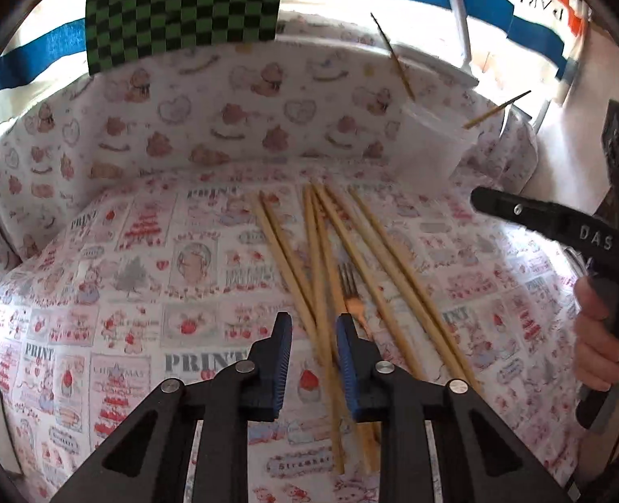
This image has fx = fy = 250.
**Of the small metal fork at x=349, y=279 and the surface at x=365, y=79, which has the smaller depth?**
small metal fork at x=349, y=279

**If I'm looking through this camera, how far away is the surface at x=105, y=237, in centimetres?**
17.6

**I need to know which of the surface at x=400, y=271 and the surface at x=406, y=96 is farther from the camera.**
surface at x=406, y=96

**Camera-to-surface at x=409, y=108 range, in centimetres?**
21.5

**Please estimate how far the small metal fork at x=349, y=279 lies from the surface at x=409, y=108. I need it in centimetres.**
19.0

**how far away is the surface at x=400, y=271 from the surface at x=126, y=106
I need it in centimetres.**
30.6

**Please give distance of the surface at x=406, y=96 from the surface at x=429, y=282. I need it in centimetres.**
22.3

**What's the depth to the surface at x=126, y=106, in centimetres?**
16.3

